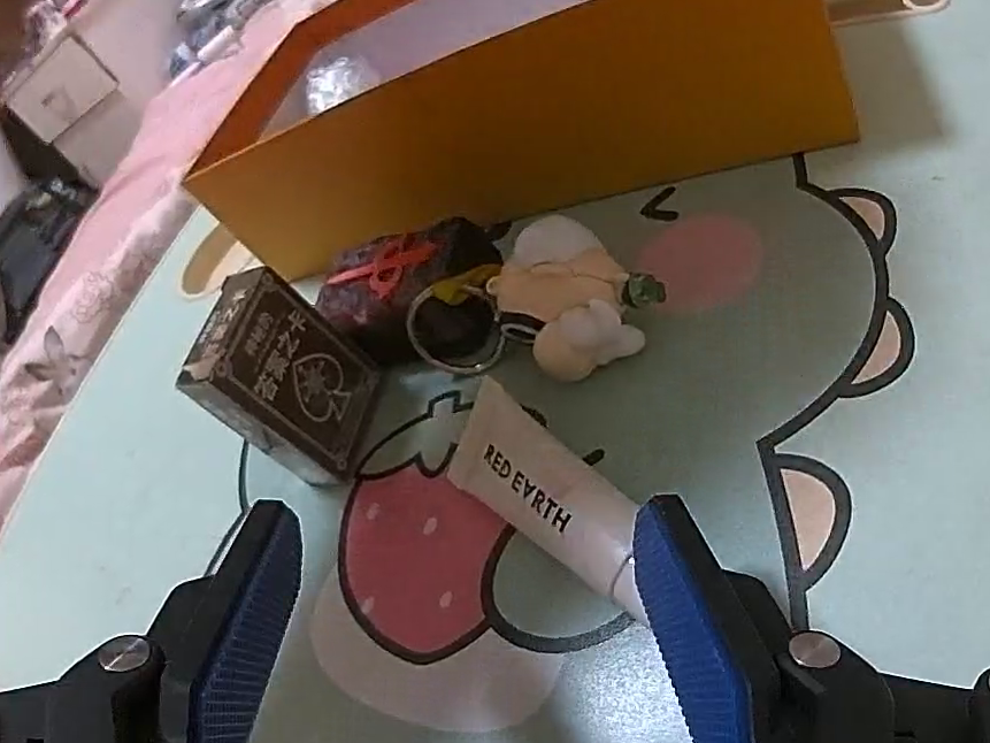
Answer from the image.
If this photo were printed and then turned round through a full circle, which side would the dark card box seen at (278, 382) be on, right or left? Left.
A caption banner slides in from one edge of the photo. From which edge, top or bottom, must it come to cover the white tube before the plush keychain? Bottom.
